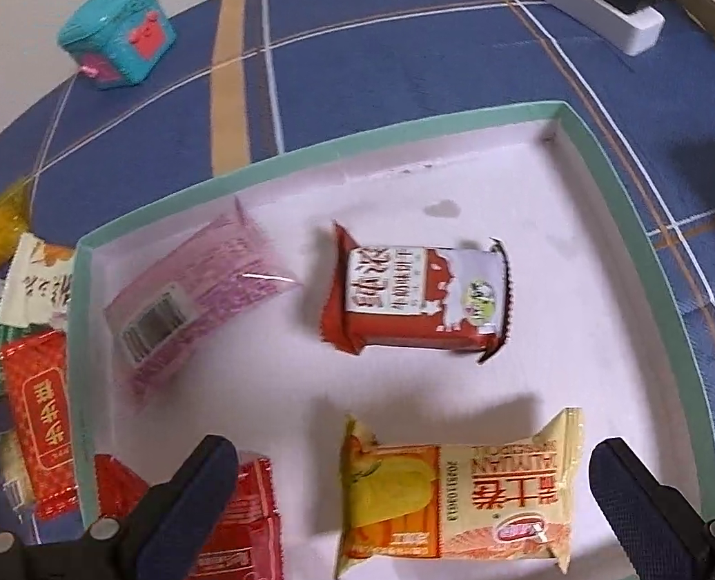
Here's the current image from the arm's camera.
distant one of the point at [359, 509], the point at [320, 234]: point at [320, 234]
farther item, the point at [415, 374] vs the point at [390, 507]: point at [415, 374]
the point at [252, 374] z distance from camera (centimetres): 19.5
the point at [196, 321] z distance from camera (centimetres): 17.5
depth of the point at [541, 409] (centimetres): 16.6
